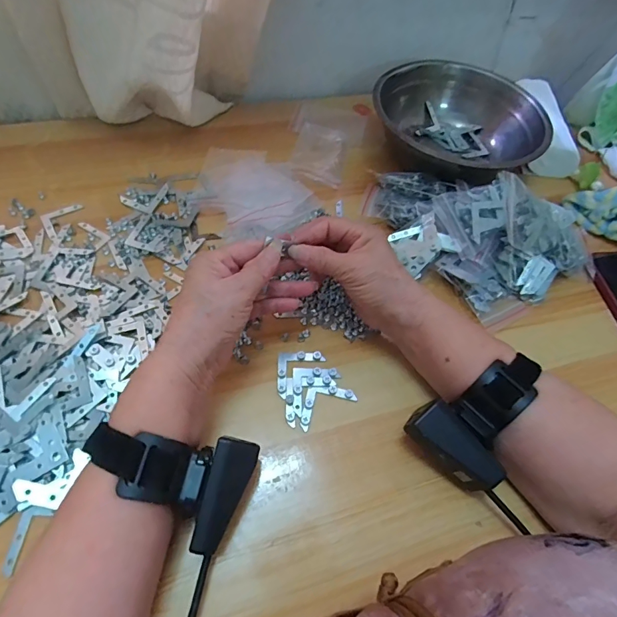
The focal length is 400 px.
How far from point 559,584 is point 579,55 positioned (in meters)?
0.78

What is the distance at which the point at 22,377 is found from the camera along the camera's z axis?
1.059ft

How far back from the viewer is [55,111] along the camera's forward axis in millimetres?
531

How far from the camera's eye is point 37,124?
53.4 centimetres

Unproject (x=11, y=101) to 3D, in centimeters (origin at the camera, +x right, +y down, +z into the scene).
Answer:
(-38.2, -26.6, 51.6)

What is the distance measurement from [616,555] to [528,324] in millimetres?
256

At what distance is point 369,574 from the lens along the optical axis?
277 mm

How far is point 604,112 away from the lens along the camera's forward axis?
539mm

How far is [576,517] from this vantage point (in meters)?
0.27

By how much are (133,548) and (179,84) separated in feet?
1.42

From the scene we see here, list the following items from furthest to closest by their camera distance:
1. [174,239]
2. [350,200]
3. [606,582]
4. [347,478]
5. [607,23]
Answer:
[607,23] > [350,200] > [174,239] > [347,478] > [606,582]

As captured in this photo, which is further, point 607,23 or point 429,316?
point 607,23

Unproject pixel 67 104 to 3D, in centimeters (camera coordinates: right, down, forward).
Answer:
(-31.2, -26.4, 52.0)

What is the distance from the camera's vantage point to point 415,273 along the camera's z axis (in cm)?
41.5

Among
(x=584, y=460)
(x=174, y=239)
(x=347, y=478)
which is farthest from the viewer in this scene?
(x=174, y=239)

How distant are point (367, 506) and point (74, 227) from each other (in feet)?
1.29

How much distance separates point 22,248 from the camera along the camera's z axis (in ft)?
1.33

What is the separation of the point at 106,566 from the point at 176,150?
45.0 cm

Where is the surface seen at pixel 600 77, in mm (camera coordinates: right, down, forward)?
(387, -307, 533)

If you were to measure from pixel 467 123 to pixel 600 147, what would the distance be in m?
0.20

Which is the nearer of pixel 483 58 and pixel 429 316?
pixel 429 316

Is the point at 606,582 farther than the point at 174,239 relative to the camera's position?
No

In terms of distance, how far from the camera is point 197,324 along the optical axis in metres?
0.26
